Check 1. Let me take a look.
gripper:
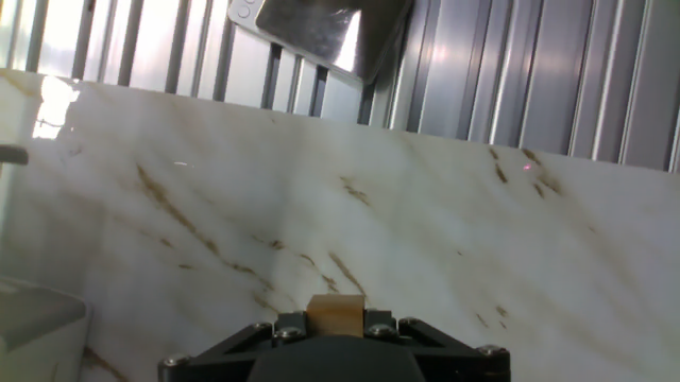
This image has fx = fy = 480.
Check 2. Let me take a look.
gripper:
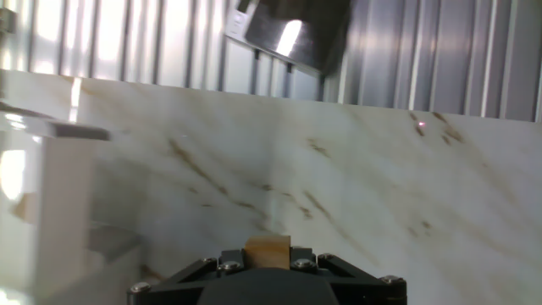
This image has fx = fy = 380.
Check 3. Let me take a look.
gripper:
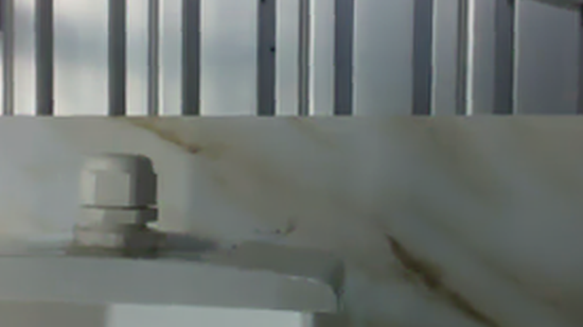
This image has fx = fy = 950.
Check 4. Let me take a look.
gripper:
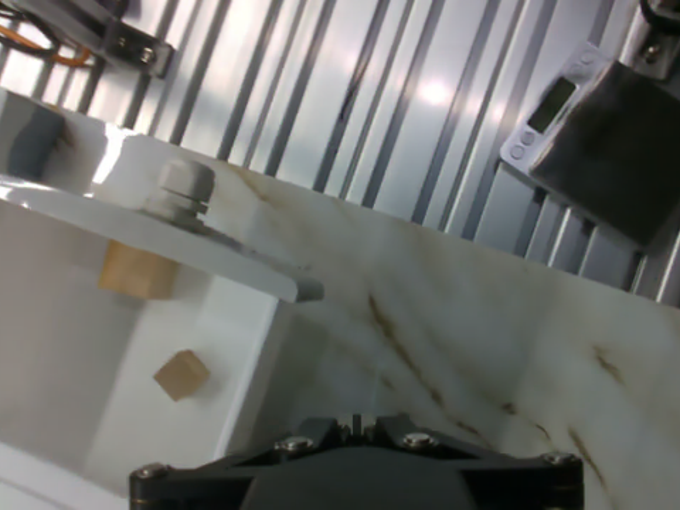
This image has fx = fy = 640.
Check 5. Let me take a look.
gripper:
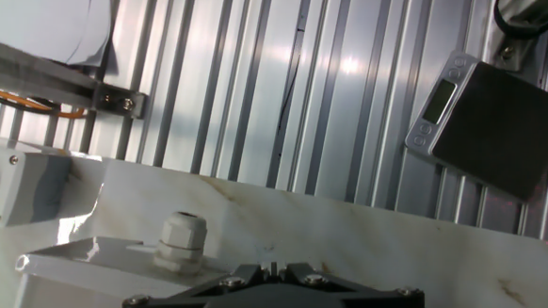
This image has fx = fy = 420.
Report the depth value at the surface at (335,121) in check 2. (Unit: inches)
Approximately 17.6 inches.
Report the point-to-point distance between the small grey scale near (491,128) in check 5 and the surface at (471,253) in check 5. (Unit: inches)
Approximately 4.8 inches.
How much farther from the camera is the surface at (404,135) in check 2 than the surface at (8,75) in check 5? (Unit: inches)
5.3 inches.
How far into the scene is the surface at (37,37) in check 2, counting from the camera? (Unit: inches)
Approximately 18.6 inches.
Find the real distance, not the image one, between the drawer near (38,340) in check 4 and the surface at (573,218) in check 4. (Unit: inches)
Approximately 14.5 inches.
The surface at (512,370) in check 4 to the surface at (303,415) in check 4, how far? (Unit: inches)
Approximately 6.3 inches.
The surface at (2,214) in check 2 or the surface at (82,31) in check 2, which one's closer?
The surface at (2,214) in check 2.
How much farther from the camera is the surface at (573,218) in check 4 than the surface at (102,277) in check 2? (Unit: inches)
3.7 inches.
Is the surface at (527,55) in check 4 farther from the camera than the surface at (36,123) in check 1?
Yes.
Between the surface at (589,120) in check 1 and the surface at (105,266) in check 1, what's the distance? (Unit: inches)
Approximately 16.0 inches.
